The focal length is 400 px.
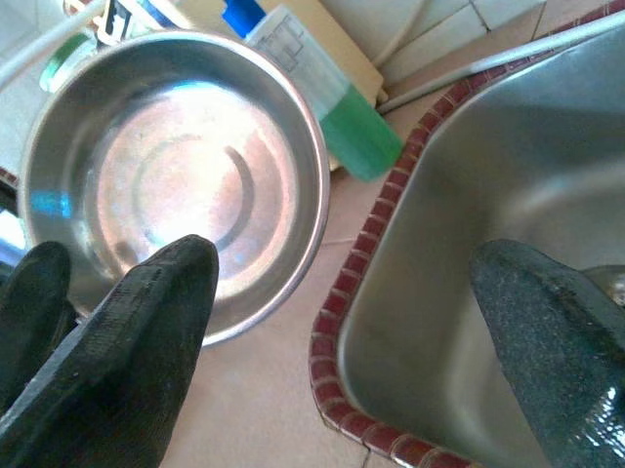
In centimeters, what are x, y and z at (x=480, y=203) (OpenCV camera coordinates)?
(17.4, -2.8, 40.0)

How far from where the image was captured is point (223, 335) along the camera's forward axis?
197mm

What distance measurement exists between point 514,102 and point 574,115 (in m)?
0.05

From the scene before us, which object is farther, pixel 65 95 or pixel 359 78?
pixel 359 78

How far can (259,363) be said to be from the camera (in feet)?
1.07

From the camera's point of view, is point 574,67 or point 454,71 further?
point 454,71

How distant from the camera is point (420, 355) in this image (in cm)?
33.4

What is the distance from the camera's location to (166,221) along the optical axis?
22.8 centimetres

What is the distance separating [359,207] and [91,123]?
0.23 metres

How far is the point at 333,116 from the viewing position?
13.56 inches

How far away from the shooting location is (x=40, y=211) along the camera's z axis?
8.24 inches

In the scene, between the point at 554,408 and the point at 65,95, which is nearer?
the point at 554,408

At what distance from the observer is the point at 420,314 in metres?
0.34

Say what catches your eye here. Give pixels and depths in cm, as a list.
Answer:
- bowl (185, 175): 22.8 cm
- green soap bottle (342, 108): 34.3 cm

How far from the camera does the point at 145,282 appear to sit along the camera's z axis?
0.07 meters

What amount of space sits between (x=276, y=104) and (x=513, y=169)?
0.28 meters

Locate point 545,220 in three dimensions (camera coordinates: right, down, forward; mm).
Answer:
(233, -9, 387)

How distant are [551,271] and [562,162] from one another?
1.171 ft
